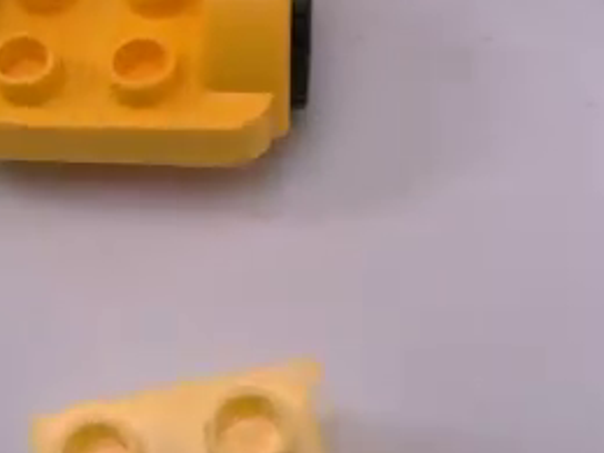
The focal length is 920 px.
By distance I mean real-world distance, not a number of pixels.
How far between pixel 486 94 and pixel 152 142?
0.055 metres

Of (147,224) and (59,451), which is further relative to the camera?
(147,224)

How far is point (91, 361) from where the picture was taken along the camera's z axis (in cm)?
12.3

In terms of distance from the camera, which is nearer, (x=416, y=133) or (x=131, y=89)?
(x=131, y=89)

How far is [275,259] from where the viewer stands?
0.429 ft

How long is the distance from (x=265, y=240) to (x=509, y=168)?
3.8cm

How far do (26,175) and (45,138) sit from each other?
1.7 centimetres

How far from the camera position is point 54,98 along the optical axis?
120 mm

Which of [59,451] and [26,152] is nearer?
[59,451]

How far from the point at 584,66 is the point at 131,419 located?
92 mm

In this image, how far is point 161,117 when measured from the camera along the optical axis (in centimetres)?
12.0

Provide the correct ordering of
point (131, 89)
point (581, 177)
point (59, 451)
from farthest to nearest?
1. point (581, 177)
2. point (131, 89)
3. point (59, 451)

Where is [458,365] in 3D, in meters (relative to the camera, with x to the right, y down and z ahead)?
(0.020, 0.018, 0.124)

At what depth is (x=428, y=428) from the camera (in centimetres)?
12.0

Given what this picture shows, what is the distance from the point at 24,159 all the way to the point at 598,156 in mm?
84

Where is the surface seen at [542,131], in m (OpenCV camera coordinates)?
(0.036, -0.015, 0.142)

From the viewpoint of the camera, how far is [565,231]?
0.134 metres

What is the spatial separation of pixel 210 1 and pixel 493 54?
53 mm

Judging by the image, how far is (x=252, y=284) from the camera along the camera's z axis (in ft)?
0.423

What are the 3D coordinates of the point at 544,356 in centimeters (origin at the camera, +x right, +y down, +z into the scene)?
(3.2, 1.7, 12.5)

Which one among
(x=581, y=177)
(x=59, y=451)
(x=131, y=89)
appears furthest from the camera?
(x=581, y=177)

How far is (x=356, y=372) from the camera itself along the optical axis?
12.3 centimetres

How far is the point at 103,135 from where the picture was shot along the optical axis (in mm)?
121
